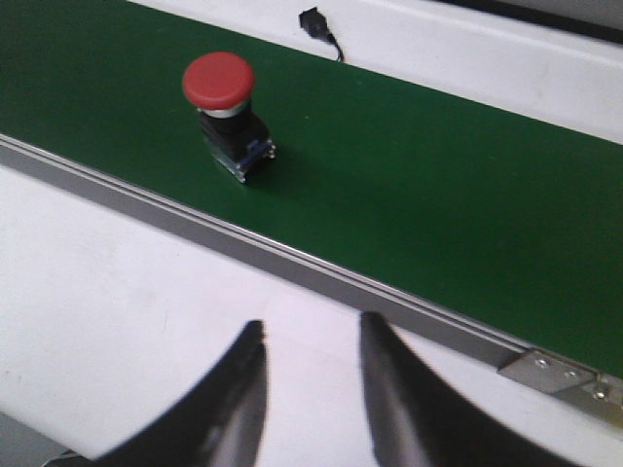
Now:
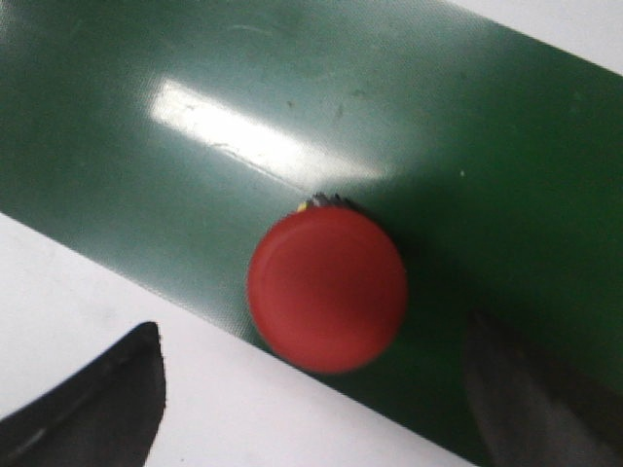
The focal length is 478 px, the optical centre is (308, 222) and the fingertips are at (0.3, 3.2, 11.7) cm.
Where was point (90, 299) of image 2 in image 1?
[136, 285]
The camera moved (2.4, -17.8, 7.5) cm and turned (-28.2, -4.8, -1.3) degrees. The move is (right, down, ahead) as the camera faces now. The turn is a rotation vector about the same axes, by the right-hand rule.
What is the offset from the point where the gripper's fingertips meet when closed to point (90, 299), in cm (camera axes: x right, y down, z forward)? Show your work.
Match in image 1: (136, 285)
Lens distortion: small
With the camera's turn undone = (136, 285) rotated by (28.2, 4.8, 1.3) degrees = (173, 39)
Parallax in y = 39 − 299 = -260 px
Pixels from centre = 39 − 222 = -183 px
Depth = (focal length × move down − pixels from centre × move ahead) / parallax = (478 × (-17.8) − (-183) × 7.5) / (-260) = (-8508.4 − (-1372.5)) / (-260) = -7135.9 / (-260) = 27.4 cm
Right of the camera = (x − centre x) × depth / focal length = (90 − 308) × 27.4 / 478 = -12.5 cm
Down from the camera = (y − centre y) × depth / focal length = (299 − 222) × 27.4 / 478 = 4.4 cm
Offset = (right, down, depth) − fingertips = (-12.5, 4.4, 27.4) − (0.3, 3.2, 11.7) = (-12.8, 1.2, 15.7) cm
Between the fingers? no
